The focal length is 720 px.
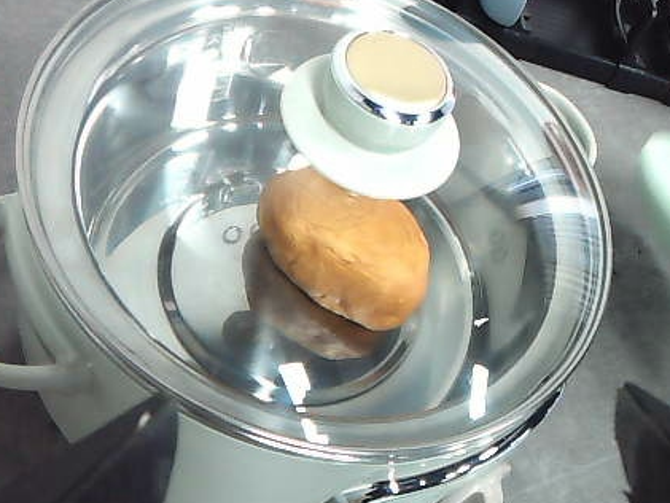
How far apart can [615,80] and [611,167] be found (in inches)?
3.91

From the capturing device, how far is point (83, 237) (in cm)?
26.0

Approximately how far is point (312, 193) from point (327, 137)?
0.241 ft

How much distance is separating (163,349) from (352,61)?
0.116m

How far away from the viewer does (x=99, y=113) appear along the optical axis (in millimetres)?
307

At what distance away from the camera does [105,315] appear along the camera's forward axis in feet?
0.787

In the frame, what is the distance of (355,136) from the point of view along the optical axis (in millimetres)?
256

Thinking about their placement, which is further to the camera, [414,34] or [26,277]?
[414,34]

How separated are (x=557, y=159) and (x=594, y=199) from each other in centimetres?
3.0

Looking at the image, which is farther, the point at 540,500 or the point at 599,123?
the point at 599,123

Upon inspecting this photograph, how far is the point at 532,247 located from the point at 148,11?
206 millimetres

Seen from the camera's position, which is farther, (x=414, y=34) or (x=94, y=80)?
(x=414, y=34)

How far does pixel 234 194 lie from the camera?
0.399 meters

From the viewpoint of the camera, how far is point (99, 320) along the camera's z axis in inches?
9.36

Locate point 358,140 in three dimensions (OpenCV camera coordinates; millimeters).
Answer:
(8, -40, 257)

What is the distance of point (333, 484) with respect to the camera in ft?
0.828

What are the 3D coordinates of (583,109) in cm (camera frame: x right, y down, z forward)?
(21.0, -12.1, 59.4)

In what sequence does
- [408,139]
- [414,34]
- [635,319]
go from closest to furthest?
[408,139] < [414,34] < [635,319]

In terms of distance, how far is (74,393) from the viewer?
0.890 feet

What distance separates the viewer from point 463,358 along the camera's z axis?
377 millimetres

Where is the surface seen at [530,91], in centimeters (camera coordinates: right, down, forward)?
(9.9, -8.2, 35.9)

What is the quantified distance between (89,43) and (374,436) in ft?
0.624

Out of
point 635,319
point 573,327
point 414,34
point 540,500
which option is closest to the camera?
point 573,327
